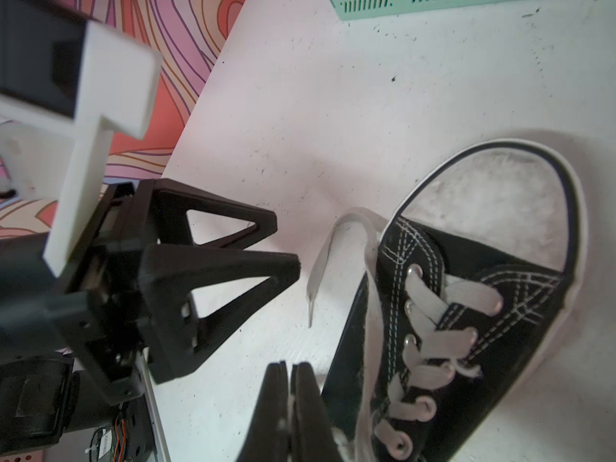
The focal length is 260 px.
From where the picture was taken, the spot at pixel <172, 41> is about 49 centimetres away.
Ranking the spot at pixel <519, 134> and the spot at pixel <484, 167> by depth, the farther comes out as the spot at pixel <519, 134>.
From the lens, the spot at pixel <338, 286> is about 20 centimetres away.
